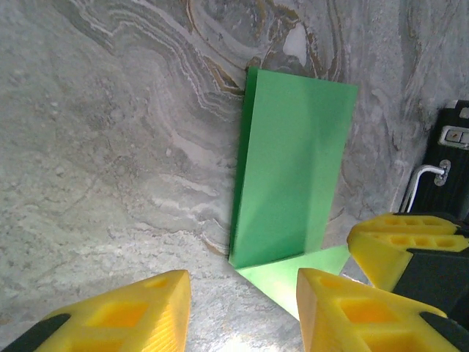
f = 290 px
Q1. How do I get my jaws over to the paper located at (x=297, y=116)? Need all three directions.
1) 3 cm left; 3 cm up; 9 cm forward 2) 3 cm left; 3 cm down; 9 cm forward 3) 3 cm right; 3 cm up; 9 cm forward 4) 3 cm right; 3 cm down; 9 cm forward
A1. 3

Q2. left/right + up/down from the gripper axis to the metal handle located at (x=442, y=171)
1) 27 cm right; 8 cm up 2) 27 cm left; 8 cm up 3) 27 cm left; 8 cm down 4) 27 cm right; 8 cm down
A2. 4

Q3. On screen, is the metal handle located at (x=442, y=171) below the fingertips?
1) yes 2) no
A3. 2

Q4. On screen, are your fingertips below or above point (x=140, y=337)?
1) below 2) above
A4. 2

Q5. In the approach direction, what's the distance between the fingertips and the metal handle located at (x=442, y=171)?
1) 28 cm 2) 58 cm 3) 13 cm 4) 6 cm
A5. 1

